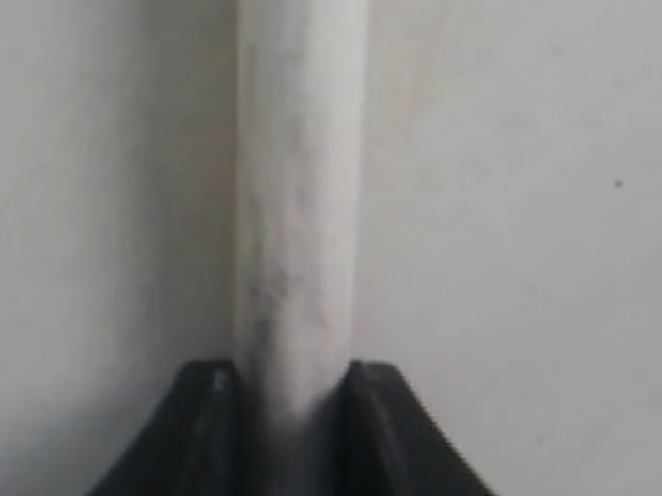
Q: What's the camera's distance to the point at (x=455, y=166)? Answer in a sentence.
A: From the lens, the point at (x=455, y=166) is about 120 mm away.
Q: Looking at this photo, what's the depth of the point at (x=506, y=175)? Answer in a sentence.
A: Relative to the camera, the point at (x=506, y=175) sits at a depth of 121 mm.
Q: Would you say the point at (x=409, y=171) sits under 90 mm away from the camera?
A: No.
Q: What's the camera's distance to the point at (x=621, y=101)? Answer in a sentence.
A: The image puts the point at (x=621, y=101) at a depth of 119 mm.
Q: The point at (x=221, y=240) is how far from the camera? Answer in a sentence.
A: The distance from the camera to the point at (x=221, y=240) is 122 mm.
